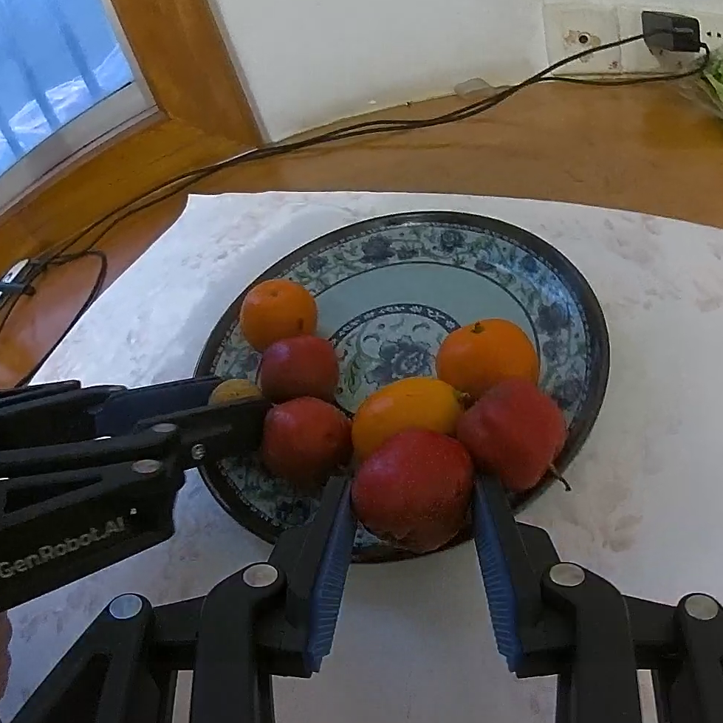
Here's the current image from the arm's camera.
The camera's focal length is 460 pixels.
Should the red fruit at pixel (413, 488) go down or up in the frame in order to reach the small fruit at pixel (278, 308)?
Up.
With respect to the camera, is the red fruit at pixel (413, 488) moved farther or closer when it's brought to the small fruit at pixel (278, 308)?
Farther.
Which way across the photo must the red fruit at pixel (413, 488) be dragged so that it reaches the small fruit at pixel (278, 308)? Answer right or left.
Left.
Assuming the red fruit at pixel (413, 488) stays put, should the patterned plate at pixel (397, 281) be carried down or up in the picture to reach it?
Down.
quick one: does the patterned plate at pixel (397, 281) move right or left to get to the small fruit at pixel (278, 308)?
Left.
